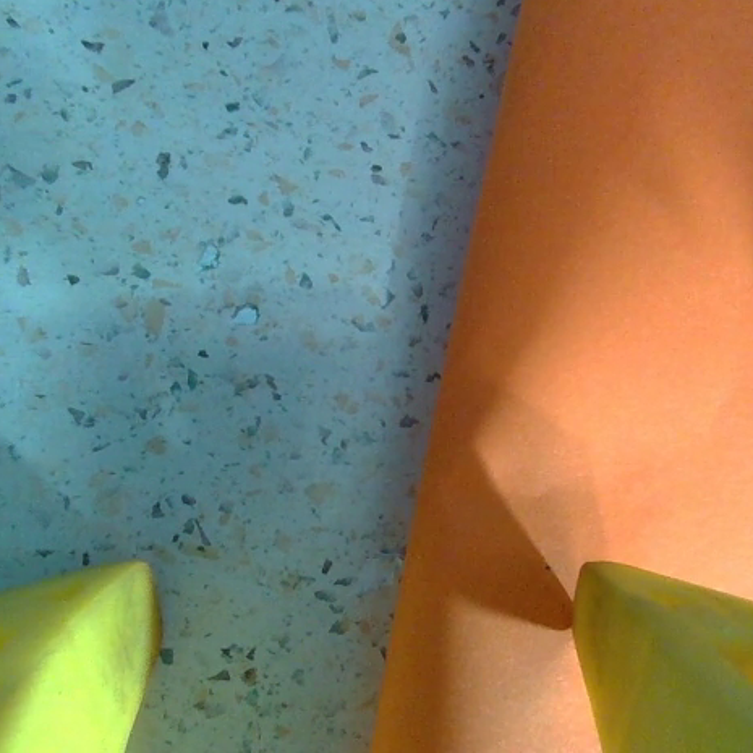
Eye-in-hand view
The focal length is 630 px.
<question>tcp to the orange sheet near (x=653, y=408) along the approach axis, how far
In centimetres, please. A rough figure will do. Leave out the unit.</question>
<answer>2</answer>
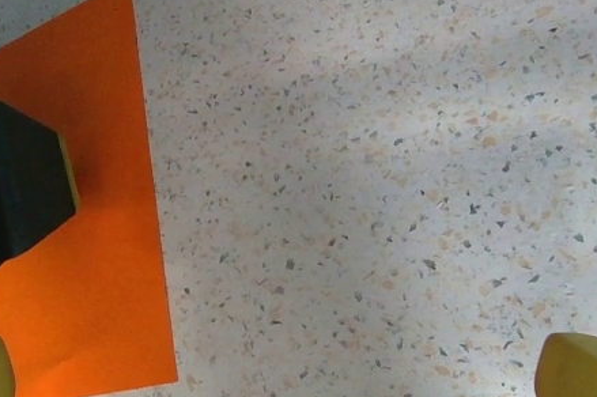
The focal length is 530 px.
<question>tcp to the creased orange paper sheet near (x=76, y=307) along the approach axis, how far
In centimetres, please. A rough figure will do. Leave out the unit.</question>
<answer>12</answer>
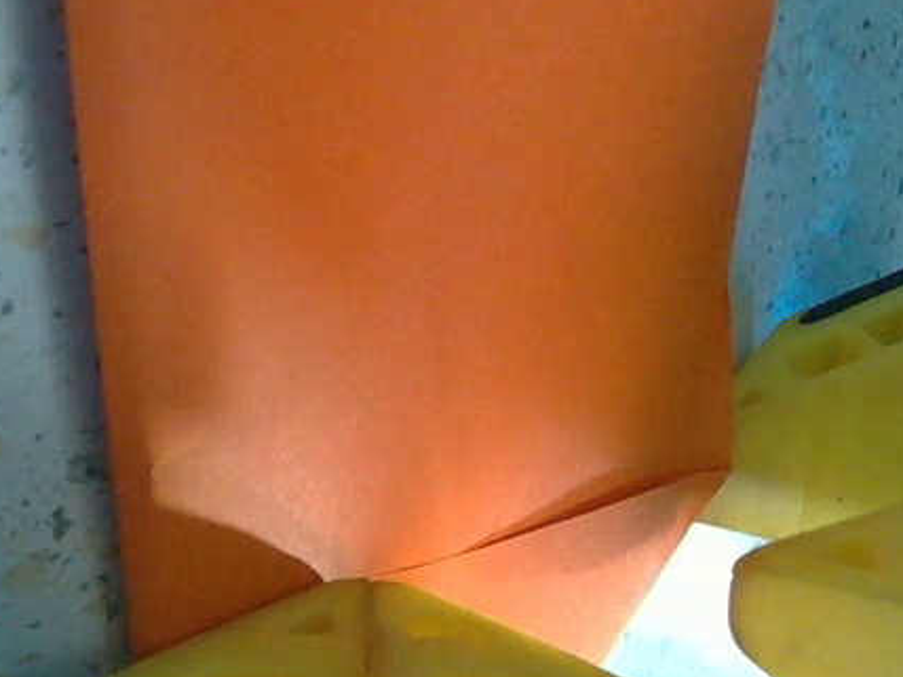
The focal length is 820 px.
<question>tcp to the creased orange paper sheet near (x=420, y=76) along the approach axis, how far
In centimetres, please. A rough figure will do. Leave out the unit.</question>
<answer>2</answer>
